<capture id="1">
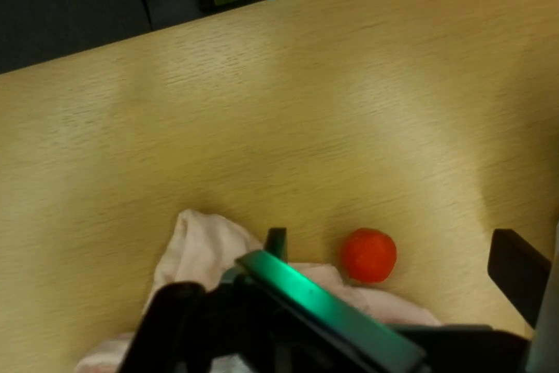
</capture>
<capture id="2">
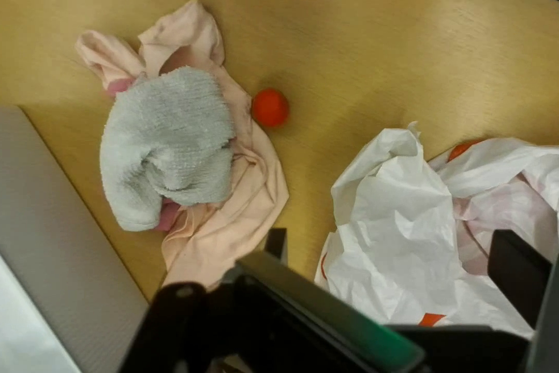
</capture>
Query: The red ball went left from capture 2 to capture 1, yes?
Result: no
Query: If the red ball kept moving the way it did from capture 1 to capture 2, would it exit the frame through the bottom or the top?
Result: the top
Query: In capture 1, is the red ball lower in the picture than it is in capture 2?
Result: yes
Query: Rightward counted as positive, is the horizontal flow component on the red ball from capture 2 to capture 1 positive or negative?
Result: positive
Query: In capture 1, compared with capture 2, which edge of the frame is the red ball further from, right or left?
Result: left
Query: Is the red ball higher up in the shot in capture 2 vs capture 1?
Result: yes
